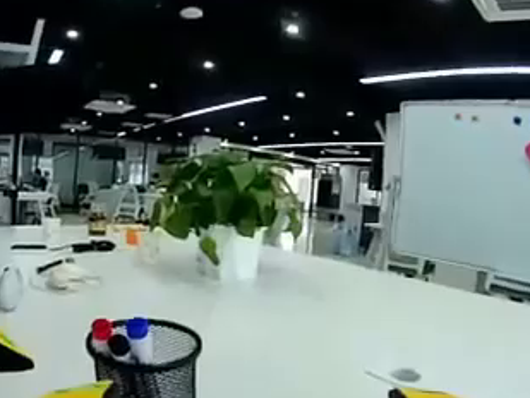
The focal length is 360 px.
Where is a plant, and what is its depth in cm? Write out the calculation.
Position in the image: (225, 187)
Edges: (159, 227), (287, 181)
Span in the image = sqrt((287 - 159)^2 + (227 - 181)^2) = 136 px
True span: about 31.1 cm
Distance = focal length * true span / span in the image = 360 * 31.1 / 136 = 82.3 cm
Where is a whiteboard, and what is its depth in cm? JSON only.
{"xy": [477, 206], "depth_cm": 106.1}
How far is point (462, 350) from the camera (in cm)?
47.5
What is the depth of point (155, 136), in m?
5.043
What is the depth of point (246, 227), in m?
0.793
